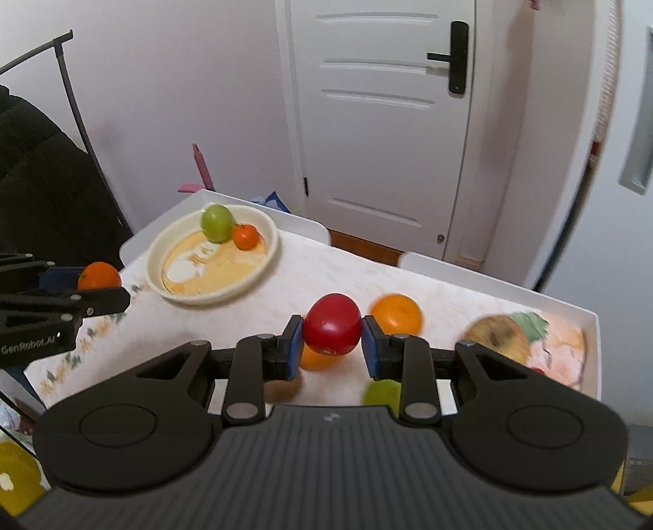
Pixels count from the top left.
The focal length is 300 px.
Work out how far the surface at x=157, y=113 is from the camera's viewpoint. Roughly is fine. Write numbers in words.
Seven hundred eighty-four millimetres.
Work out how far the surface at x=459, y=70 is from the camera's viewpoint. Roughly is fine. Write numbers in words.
Eight hundred fifty millimetres.
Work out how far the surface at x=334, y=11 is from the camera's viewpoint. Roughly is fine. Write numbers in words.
Nine hundred twenty-three millimetres.
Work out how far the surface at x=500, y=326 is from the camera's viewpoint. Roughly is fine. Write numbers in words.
Two hundred forty-seven millimetres.
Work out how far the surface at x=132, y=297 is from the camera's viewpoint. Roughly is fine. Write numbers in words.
Three hundred seventy-four millimetres.
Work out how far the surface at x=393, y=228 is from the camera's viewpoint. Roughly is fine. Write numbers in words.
One thousand four hundred seventy-two millimetres.
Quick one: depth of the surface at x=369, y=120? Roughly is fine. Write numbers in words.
One thousand one hundred seventy-eight millimetres.
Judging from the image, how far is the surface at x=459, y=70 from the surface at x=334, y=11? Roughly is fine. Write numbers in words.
Five hundred forty-three millimetres.
